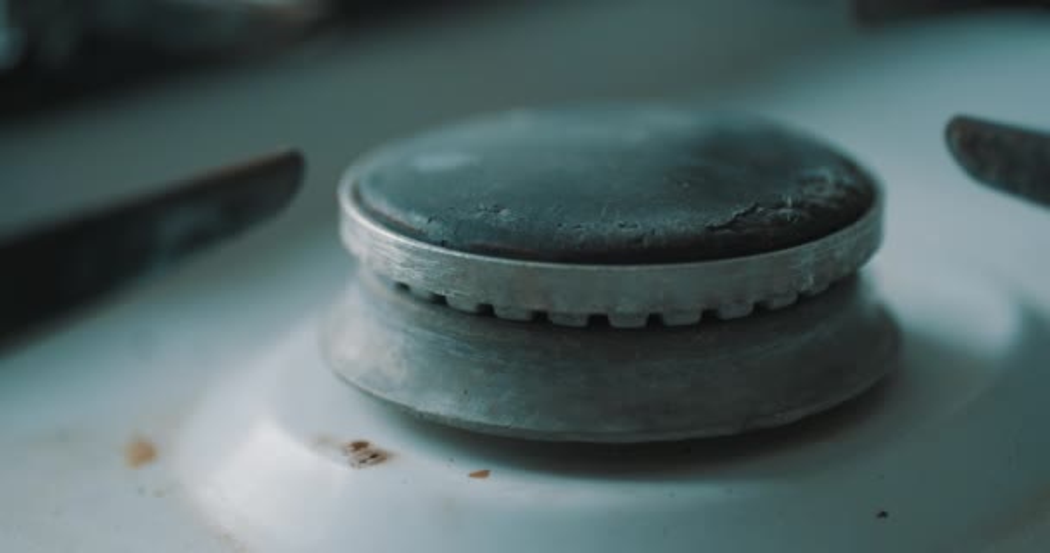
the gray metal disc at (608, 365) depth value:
8 in.
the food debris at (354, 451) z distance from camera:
8 in.
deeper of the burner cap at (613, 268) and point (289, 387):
Point (289, 387).
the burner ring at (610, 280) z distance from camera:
8 in.
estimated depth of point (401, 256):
8 in.
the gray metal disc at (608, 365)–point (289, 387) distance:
2 in.
